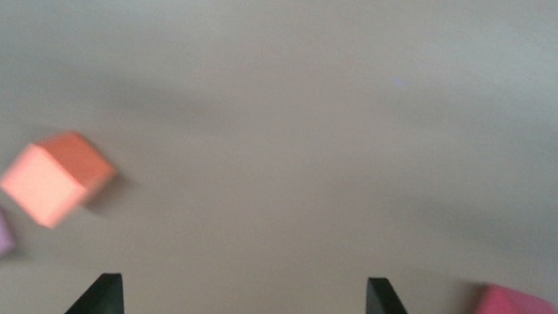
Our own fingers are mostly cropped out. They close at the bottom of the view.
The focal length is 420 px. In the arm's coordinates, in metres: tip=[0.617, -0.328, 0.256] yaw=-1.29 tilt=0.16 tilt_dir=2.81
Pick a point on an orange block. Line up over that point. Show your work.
Orange block: at (56, 176)
Spot straight below the gripper: (285, 146)
Offset right in the image ~ -0.213 m
Offset up in the image ~ -0.018 m
Image right, in the arm's axes = (cos(yaw), sin(yaw)) = (cos(-1.29), sin(-1.29)) = (0.277, -0.961)
Image up, in the arm's axes = (-sin(yaw), cos(yaw)) = (0.961, 0.277)
Move = offset right * image right + offset up * image up = -0.213 * (0.277, -0.961) + (-0.018) * (0.961, 0.277) = (-0.076, 0.200) m
Goal = tip + move = (0.617, -0.328) + (-0.076, 0.200) = (0.541, -0.128) m
Distance to move = sqrt((-0.076)**2 + 0.200**2) = 0.214 m
Already lined up (within 0.02 m)? 0.214 >= 0.02, so no
